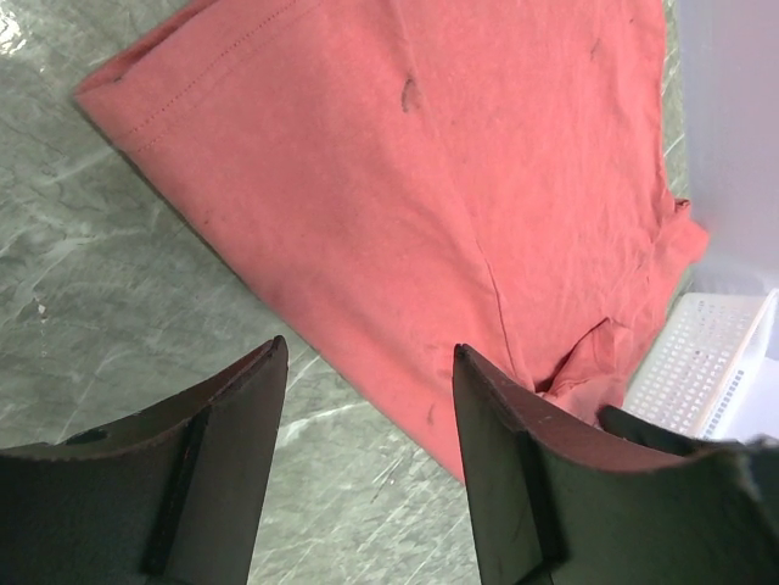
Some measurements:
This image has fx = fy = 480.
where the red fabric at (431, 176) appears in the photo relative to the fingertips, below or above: above
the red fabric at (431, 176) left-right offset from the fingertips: right 2.8 cm
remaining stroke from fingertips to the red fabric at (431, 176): 13.8 cm
